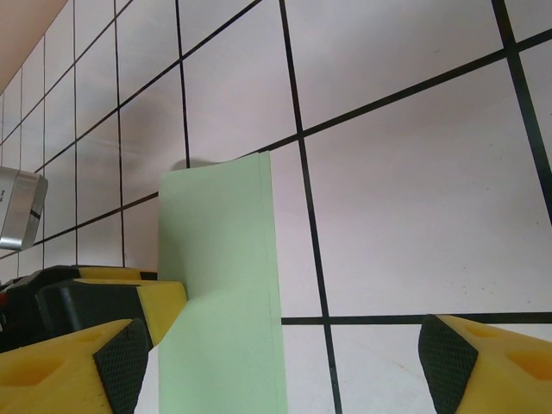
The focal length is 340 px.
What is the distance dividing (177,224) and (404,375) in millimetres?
180

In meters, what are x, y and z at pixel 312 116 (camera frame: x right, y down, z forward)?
(0.020, -0.051, 0.186)

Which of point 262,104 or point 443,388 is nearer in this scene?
point 443,388

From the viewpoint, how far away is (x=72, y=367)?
0.216 feet

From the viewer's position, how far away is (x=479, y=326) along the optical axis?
0.081 m

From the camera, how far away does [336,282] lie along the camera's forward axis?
0.170 meters

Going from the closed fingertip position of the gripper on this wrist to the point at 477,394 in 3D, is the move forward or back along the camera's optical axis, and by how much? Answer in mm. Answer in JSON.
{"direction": "back", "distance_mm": 25}

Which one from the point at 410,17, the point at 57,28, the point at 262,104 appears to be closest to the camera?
the point at 410,17

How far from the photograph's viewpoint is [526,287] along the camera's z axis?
0.402 ft

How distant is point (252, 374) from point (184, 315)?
0.233ft

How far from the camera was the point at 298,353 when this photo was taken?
0.594ft

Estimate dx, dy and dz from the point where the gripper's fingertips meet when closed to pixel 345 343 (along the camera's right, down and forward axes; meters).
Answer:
(0.032, 0.030, 0.072)

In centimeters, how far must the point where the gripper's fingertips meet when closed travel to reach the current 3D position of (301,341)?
9.5

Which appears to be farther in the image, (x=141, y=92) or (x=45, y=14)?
(x=45, y=14)

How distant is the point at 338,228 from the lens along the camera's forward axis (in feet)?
0.563

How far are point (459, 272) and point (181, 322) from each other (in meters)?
0.186

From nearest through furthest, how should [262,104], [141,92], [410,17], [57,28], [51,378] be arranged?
1. [51,378]
2. [410,17]
3. [262,104]
4. [141,92]
5. [57,28]

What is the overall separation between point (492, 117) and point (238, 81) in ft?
0.497

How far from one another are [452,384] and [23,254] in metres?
0.560

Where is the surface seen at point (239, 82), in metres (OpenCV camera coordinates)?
(-0.024, -0.085, 0.224)

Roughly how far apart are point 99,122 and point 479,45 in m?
0.343

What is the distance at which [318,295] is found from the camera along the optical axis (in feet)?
0.577

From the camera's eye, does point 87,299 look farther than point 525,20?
Yes

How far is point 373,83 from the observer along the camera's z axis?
16.5 cm

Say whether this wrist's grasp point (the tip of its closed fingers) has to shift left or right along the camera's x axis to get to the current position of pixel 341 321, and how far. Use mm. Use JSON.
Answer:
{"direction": "right", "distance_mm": 30}

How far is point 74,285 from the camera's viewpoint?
0.169m

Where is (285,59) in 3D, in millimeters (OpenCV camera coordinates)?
(6, -89, 201)
